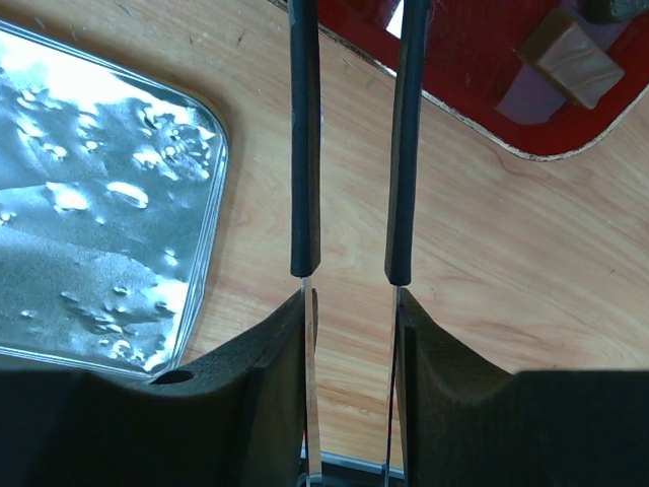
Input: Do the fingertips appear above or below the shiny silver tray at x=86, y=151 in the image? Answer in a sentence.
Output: The fingertips appear below the shiny silver tray at x=86, y=151 in the image.
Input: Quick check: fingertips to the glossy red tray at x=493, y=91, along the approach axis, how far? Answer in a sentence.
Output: For the fingertips to be even with the glossy red tray at x=493, y=91, the arm must advance 8.3 cm.
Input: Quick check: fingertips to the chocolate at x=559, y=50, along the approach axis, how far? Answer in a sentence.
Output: For the fingertips to be even with the chocolate at x=559, y=50, the arm must advance 7.4 cm.
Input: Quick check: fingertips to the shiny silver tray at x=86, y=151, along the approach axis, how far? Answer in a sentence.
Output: For the fingertips to be even with the shiny silver tray at x=86, y=151, the arm must advance 6.3 cm.
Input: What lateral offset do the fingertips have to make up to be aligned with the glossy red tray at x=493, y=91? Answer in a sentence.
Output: The left/right gap between the gripper fingers and the glossy red tray at x=493, y=91 measures 5.6 cm to the right.
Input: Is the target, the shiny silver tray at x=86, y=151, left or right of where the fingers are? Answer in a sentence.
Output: With respect to the fingers, the shiny silver tray at x=86, y=151 is located on the left.
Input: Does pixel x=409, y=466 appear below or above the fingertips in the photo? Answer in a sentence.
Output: Pixel x=409, y=466 appears below the fingertips in the photo.
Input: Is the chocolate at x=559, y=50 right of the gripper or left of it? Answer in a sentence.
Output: To bring the tool in line with the chocolate at x=559, y=50, nudge it right.
